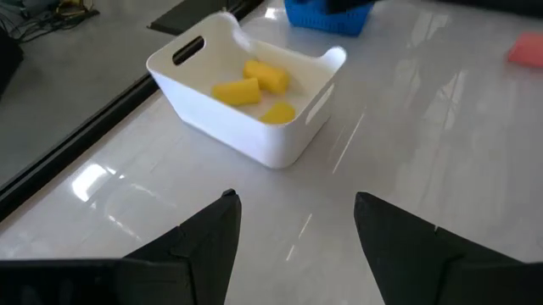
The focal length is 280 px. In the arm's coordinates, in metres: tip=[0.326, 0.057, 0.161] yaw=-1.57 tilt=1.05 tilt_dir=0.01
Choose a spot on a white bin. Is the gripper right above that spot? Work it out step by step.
White bin: at (272, 143)
Where the gripper would land: (290, 299)
Gap right in the picture ≈ -0.014 m
Gap up in the picture ≈ 0.129 m
Picture right, in the arm's axes = (cos(yaw), sin(yaw)) = (cos(-1.57), sin(-1.57)) = (0.001, -1.000)
Picture up, in the arm's axes = (-sin(yaw), cos(yaw)) = (1.000, 0.001)
Move = gap right · picture right + gap up · picture up = -0.014 · (0.001, -1.000) + 0.129 · (1.000, 0.001) = (0.129, 0.014) m
New position = tip + move = (0.326, 0.057) + (0.129, 0.014) = (0.455, 0.071) m
Distance to move = √(0.129² + 0.014²) = 0.130 m
Lined up (within 0.02 m)? 0.130 ≥ 0.02, so no
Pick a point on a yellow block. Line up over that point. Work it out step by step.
Yellow block: at (274, 80)
Where the gripper would land: (290, 299)
Gap right in the picture ≈ -0.013 m
Gap up in the picture ≈ 0.250 m
Picture right, in the arm's axes = (cos(yaw), sin(yaw)) = (cos(-1.57), sin(-1.57)) = (0.001, -1.000)
Picture up, in the arm's axes = (-sin(yaw), cos(yaw)) = (1.000, 0.001)
Move = gap right · picture right + gap up · picture up = -0.013 · (0.001, -1.000) + 0.250 · (1.000, 0.001) = (0.250, 0.013) m
New position = tip + move = (0.326, 0.057) + (0.250, 0.013) = (0.576, 0.070) m
Distance to move = √(0.250² + 0.013²) = 0.250 m
Lined up already (within 0.02 m)? 0.250 ≥ 0.02, so no
